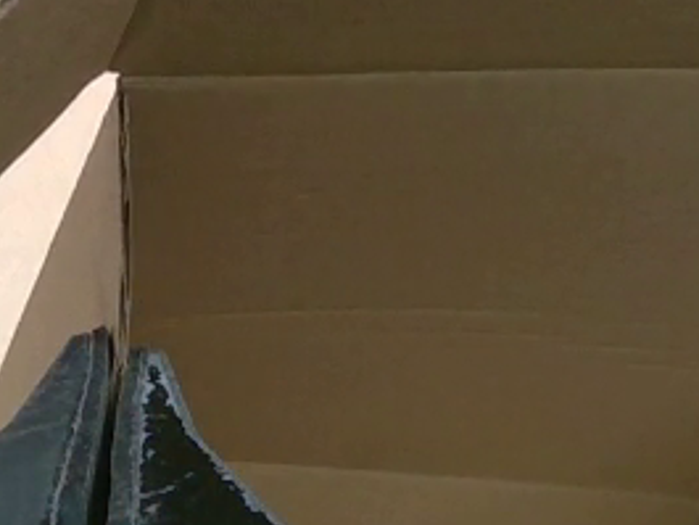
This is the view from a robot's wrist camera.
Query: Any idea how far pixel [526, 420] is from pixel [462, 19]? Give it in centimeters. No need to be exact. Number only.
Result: 14
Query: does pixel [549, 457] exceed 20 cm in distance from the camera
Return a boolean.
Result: True
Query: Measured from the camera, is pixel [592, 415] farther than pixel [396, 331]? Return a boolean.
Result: True
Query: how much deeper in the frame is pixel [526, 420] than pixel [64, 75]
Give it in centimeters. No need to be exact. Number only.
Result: 14
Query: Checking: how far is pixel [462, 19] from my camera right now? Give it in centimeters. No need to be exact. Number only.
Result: 17
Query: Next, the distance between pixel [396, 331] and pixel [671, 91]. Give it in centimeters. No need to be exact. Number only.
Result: 8
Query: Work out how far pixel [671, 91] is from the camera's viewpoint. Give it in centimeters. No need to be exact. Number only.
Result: 19
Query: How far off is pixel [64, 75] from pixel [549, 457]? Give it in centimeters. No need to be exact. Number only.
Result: 20
